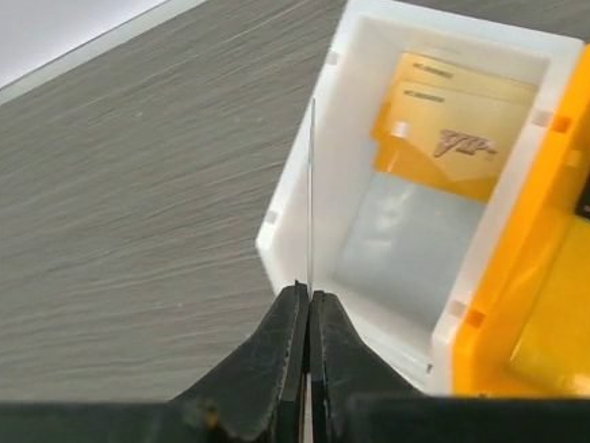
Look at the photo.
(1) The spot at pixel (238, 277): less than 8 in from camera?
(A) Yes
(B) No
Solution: B
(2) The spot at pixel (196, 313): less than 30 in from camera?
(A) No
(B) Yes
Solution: B
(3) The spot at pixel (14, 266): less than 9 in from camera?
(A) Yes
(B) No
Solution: B
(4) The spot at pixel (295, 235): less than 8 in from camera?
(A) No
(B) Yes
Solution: A
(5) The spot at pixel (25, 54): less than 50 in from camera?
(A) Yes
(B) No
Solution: A
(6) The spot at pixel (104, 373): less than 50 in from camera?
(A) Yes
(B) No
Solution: A
